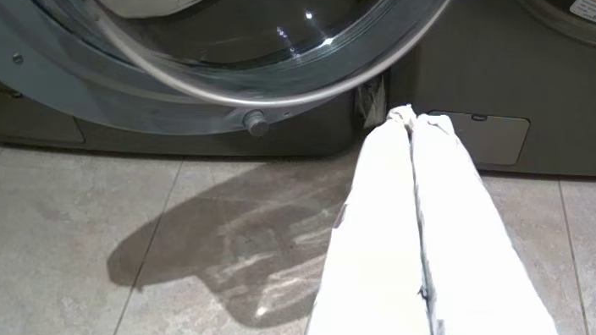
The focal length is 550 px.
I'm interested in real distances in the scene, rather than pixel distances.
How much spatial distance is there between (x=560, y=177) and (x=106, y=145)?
2.702ft

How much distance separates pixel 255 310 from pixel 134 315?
0.604 feet

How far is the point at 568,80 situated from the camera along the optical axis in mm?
769

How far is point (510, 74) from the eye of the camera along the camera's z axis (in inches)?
30.54

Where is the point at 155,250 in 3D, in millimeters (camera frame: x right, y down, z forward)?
(-233, 137, 932)

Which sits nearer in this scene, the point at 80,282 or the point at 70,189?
the point at 80,282

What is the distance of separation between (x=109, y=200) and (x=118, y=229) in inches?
2.79

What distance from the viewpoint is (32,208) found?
1017mm

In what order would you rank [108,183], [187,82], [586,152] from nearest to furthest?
[187,82]
[586,152]
[108,183]

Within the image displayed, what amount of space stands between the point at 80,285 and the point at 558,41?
80.6 centimetres

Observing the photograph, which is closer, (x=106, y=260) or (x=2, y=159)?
(x=106, y=260)

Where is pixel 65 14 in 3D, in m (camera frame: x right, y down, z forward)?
(-0.174, -0.115, 0.434)

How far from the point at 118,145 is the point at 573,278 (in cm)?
81.2

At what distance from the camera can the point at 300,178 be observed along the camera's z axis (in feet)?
3.273

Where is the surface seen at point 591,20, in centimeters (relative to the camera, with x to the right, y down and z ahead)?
(38.5, -19.4, 68.6)

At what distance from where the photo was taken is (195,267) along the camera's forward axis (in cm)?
90.2

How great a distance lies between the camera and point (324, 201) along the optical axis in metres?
0.958

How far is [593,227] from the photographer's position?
2.852 feet

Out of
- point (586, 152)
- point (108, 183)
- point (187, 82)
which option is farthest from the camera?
point (108, 183)

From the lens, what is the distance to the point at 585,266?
824 mm

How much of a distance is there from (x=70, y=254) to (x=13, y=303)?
10.7cm

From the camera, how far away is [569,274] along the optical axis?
82.0 cm

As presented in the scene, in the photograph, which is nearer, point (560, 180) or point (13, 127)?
point (560, 180)
